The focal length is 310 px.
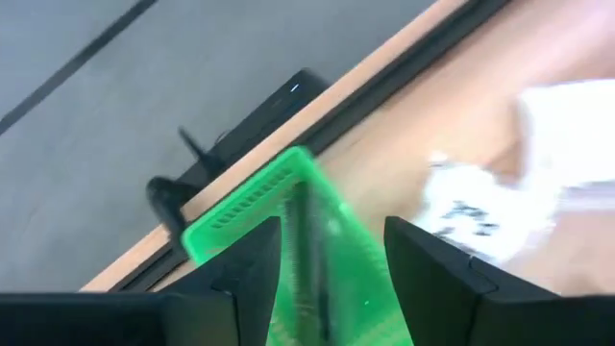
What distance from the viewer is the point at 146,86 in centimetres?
135.5

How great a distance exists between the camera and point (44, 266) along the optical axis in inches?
50.90

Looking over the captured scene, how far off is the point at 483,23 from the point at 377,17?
1.017 metres

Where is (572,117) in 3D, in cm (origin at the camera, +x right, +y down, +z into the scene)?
(19.2, -4.3, 22.5)

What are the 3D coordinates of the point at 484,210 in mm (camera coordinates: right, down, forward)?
(122, 24, 215)

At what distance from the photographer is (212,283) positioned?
2.37 inches

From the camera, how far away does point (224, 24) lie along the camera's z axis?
1326 millimetres

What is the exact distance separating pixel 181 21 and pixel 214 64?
30.0cm

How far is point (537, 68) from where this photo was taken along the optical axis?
25.5cm

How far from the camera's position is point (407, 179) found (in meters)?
0.260

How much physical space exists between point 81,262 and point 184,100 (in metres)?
0.789

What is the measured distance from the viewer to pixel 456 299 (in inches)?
2.48

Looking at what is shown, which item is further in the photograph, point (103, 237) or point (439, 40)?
point (103, 237)

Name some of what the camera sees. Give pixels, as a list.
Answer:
- bin [287, 221]

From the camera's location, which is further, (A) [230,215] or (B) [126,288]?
(B) [126,288]

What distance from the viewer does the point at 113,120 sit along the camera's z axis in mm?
1360

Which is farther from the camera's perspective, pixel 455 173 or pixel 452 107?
pixel 452 107

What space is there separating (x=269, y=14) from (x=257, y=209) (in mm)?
1244
